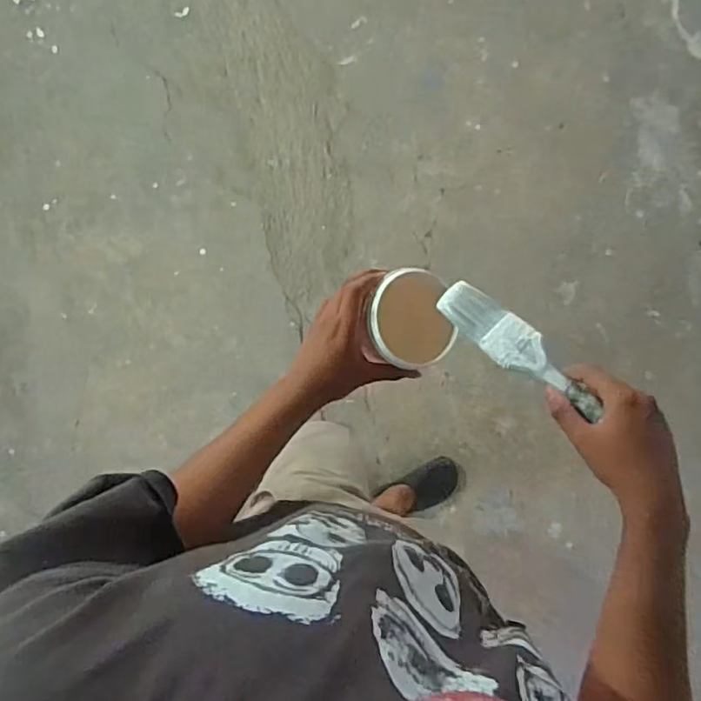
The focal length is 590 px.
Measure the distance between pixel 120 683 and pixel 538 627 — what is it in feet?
5.001

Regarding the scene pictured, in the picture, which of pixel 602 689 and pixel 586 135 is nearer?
pixel 602 689

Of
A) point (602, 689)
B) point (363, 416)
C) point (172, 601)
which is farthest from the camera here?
point (363, 416)

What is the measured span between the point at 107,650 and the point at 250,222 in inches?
58.51

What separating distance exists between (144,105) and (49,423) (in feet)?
3.016

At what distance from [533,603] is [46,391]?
1404 mm

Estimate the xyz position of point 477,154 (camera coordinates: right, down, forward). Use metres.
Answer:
(0.346, -0.533, 1.612)

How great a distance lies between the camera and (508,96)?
64.19 inches

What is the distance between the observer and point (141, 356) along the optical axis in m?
1.611

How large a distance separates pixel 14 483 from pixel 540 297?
1500 millimetres

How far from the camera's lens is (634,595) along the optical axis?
1.609 feet

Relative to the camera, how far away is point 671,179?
1.576 m

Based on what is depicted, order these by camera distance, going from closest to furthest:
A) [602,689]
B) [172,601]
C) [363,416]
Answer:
[172,601] → [602,689] → [363,416]

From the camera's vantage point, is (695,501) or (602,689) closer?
(602,689)

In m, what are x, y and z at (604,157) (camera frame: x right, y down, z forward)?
(0.676, -0.512, 1.575)

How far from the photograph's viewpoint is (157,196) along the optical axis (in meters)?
1.642

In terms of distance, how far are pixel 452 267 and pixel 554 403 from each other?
1.094 metres

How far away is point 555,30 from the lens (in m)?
1.649

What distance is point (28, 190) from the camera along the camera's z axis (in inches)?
64.56

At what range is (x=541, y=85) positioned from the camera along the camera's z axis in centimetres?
162.4

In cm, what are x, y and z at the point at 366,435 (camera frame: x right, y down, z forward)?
(4.3, 22.4, 156.7)

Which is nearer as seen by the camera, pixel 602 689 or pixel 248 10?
pixel 602 689

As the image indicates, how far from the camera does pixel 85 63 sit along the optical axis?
168.9cm
